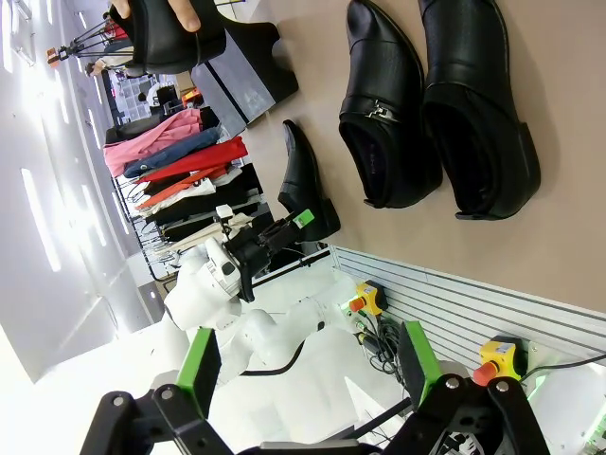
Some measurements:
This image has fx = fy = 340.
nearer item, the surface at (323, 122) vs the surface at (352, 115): The surface at (352, 115).
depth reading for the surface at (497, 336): 60.1 cm.
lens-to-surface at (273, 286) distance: 145.6 cm.
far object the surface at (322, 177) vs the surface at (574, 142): The surface at (322, 177).
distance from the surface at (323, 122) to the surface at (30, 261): 301.9 cm.
